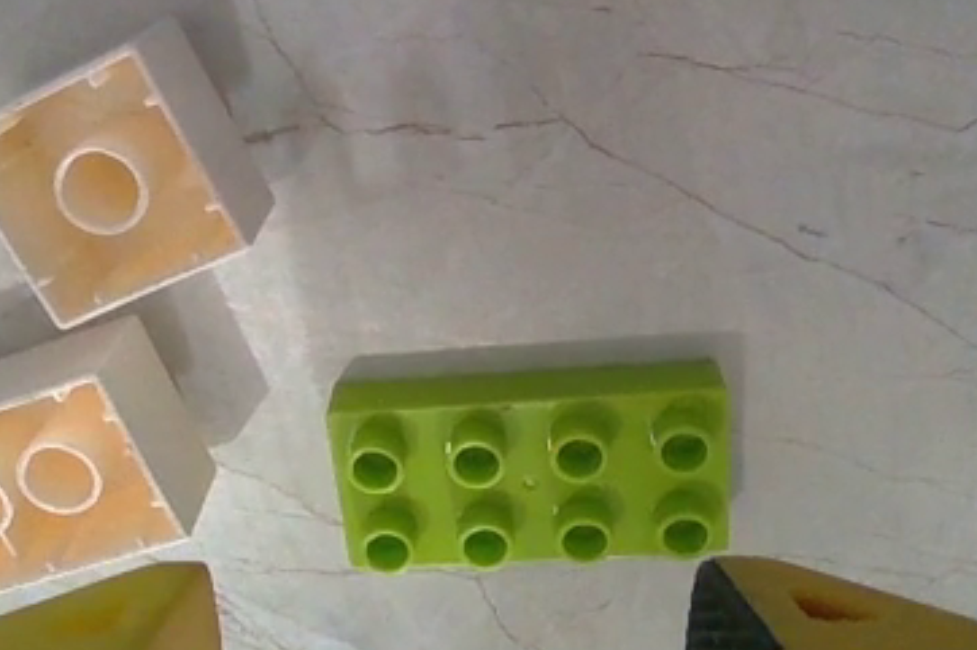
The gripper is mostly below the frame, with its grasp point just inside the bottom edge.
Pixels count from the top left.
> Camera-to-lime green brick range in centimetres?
approximately 17.1 centimetres
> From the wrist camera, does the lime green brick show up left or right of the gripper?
right
